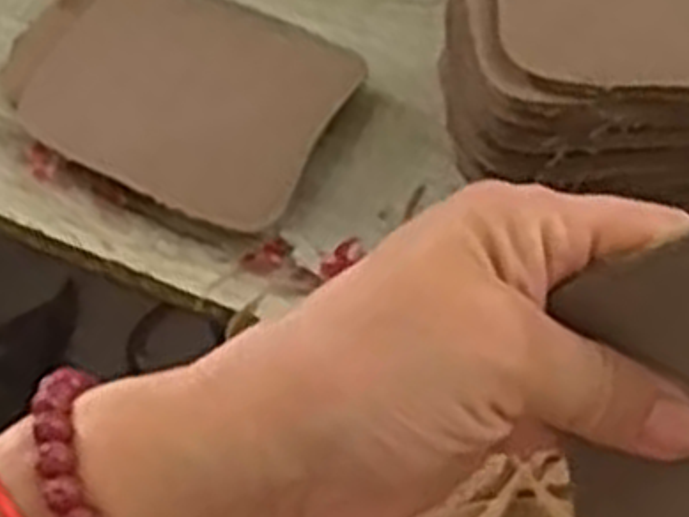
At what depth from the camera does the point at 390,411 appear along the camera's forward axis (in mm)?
289

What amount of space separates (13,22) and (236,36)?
0.312 ft

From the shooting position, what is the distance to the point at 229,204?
1.671ft

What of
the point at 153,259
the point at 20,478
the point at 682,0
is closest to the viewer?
the point at 20,478

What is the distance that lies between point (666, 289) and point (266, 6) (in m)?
0.307

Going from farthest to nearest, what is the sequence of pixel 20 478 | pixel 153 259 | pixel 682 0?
pixel 153 259
pixel 682 0
pixel 20 478

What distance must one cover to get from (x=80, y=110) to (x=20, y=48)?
0.046 metres

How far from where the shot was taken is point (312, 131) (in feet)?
1.696

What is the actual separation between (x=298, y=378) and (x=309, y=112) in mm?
242

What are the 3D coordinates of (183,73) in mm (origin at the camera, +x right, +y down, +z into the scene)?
(-61, -71, 539)

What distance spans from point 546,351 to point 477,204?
0.038 metres

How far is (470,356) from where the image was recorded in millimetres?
288

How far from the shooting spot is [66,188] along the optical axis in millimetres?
532

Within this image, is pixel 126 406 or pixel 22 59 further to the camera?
pixel 22 59

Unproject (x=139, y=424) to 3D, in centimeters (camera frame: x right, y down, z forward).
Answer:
(-4.3, 3.5, 29.8)

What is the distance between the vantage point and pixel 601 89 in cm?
43.6

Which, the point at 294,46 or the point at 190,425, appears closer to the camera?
the point at 190,425

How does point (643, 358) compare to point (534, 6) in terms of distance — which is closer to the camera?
point (643, 358)

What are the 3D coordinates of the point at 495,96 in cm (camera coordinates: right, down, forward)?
(4.8, -5.2, 44.4)

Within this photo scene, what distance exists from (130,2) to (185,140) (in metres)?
0.079

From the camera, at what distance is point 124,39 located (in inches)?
21.77

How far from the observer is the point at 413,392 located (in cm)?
28.7

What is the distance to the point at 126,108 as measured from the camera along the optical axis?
1.754 ft
